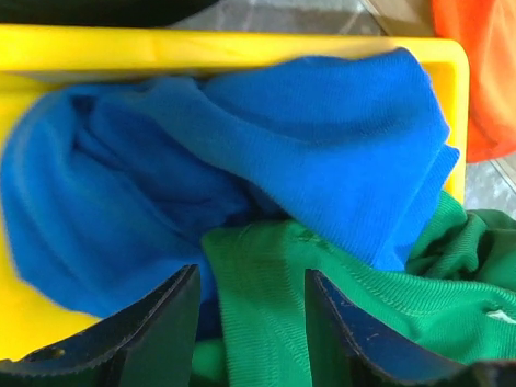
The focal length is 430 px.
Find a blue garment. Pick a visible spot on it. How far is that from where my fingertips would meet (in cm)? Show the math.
Where the fingertips would meet: pixel (251, 276), depth: about 14.9 cm
Blue garment: pixel (121, 172), depth: about 16.8 cm
Ahead = object depth - fingertip depth = 16.8 - 14.9 = 1.9 cm
Right of the fingertips: about -5.2 cm
Down from the fingertips: about -3.8 cm
Straight-line distance = sqrt(ahead^2 + right^2 + down^2) = sqrt(1.9^2 + (-5.2)^2 + (-3.8)^2) = 6.7 cm
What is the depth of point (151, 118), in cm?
16.2
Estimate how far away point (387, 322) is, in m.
0.192
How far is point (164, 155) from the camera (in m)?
0.177
